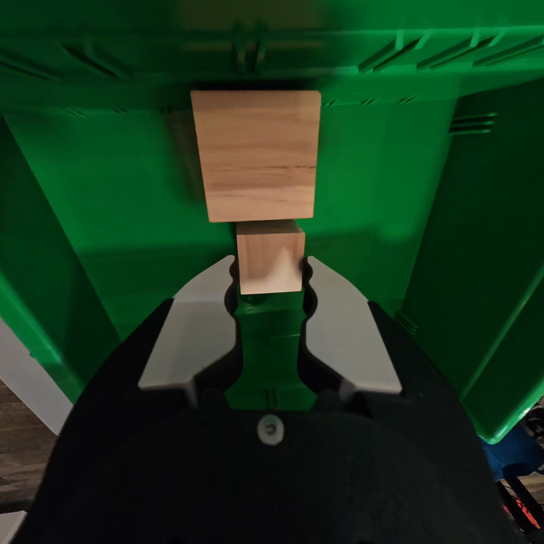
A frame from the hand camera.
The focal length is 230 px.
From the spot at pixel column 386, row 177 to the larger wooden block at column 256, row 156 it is 106 millimetres.
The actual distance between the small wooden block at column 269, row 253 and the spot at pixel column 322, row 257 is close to 68 millimetres.
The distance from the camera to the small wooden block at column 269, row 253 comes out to 131 millimetres.
